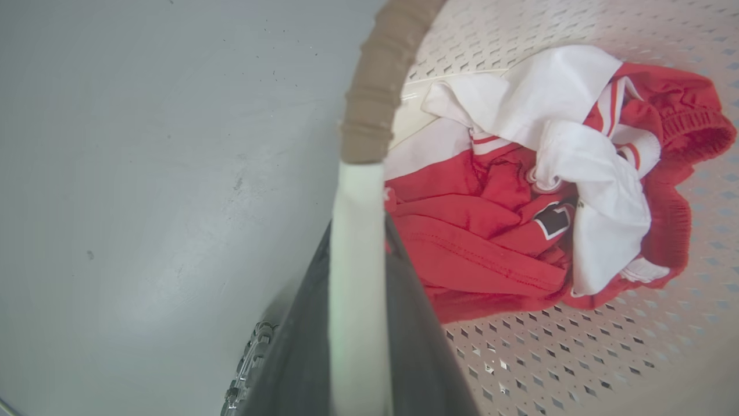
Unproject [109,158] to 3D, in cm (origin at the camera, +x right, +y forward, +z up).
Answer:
(-19.9, 20.9, 3.8)

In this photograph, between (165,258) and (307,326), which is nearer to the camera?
(307,326)

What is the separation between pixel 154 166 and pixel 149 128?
29 mm

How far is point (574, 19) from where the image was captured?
6.63 inches

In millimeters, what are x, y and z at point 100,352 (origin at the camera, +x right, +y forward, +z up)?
(-232, 235, -125)

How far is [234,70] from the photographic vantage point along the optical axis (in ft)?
0.69

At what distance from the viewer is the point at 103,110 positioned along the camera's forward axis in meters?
0.20

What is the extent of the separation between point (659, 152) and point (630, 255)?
0.08m

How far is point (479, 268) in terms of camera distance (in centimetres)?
20.5

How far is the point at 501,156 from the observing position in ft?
0.74

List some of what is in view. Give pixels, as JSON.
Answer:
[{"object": "white handle", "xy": [357, 243]}]

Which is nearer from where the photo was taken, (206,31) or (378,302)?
(378,302)

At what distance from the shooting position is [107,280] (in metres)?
0.23

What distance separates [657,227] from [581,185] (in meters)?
0.08

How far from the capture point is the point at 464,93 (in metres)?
0.21

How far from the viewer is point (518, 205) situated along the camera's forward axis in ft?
0.71

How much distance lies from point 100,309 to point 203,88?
0.20m
